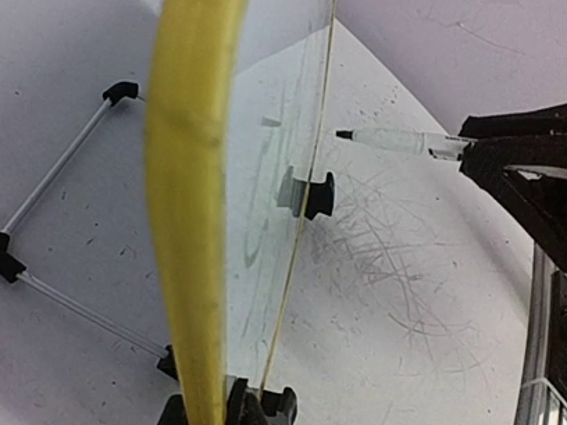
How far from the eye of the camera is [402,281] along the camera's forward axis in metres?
0.377

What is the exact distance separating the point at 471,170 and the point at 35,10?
12.16 inches

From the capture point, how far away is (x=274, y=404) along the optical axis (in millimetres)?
216

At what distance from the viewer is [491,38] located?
560 millimetres

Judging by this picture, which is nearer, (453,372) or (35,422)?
(35,422)

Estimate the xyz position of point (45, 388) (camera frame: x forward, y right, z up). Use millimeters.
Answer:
(181, -102, -80)

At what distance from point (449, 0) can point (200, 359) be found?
2.061 ft

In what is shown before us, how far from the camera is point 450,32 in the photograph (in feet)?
1.900

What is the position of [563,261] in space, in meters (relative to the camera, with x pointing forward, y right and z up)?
(0.191, 0.128, -0.024)

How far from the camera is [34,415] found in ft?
0.562

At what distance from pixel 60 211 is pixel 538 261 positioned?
58.4 centimetres

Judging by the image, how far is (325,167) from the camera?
39.5 cm

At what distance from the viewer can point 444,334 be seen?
0.376 metres

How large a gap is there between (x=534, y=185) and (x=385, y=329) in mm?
173

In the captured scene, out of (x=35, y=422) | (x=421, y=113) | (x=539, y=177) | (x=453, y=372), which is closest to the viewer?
(x=35, y=422)

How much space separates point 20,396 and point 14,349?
0.022m

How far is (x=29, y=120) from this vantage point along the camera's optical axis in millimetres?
245

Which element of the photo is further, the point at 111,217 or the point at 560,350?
the point at 560,350

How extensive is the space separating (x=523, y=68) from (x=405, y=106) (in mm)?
176

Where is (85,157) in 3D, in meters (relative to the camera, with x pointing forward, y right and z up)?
(0.256, -0.115, 0.031)

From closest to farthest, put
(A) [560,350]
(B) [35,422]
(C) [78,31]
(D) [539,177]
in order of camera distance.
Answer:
(B) [35,422], (D) [539,177], (C) [78,31], (A) [560,350]

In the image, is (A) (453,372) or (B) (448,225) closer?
(A) (453,372)

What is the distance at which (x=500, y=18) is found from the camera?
1.780ft
